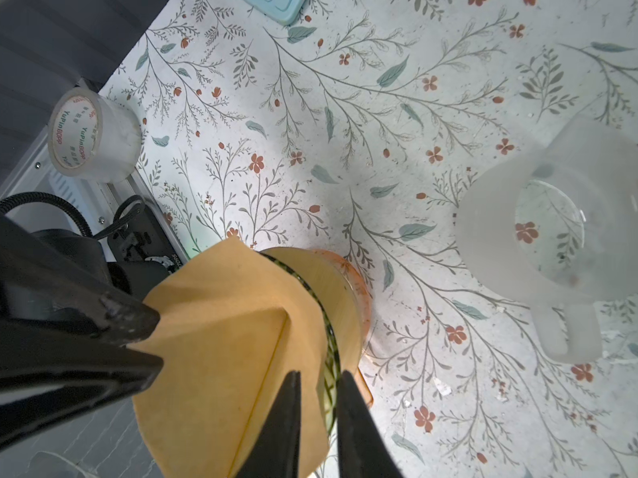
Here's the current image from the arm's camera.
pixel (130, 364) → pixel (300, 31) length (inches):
12.4
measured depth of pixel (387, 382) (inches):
9.6
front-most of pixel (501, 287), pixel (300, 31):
pixel (501, 287)
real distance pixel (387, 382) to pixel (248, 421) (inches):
6.0
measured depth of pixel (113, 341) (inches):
4.2
